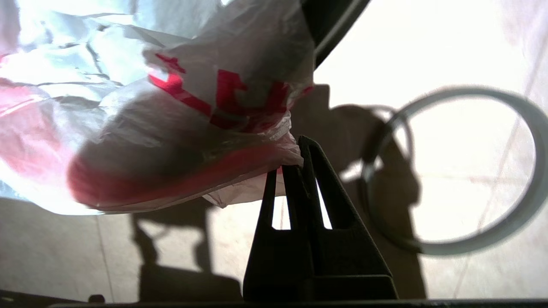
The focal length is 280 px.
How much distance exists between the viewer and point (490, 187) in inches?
15.60

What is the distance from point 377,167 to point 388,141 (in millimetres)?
40

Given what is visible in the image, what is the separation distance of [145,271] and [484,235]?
56.0 cm

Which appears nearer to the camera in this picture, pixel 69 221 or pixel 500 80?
pixel 500 80

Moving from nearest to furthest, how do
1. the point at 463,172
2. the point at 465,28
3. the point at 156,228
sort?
the point at 465,28 → the point at 463,172 → the point at 156,228

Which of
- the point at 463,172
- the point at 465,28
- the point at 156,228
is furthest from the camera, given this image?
the point at 156,228

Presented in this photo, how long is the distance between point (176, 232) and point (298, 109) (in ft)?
0.923

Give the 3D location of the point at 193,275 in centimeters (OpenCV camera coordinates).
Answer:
(-14.2, 21.1, 48.4)

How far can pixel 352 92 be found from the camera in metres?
0.361

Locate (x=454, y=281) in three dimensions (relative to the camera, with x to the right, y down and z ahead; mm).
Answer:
(299, 210, 456)

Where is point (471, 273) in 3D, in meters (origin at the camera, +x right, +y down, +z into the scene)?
(0.322, 0.194, 0.448)

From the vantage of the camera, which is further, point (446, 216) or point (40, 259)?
point (40, 259)

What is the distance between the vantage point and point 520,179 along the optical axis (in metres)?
0.389

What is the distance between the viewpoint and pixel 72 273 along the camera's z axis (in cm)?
49.9

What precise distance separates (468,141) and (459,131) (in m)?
0.021

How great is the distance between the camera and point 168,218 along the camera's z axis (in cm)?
44.7

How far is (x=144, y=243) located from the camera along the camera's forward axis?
0.466 m

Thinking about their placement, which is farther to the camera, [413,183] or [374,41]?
[413,183]

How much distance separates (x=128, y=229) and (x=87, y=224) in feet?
0.227

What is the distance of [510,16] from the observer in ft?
1.070

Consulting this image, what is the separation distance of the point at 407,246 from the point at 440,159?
14.7 cm

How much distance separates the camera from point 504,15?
32.7 centimetres

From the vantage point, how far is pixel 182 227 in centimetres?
45.1
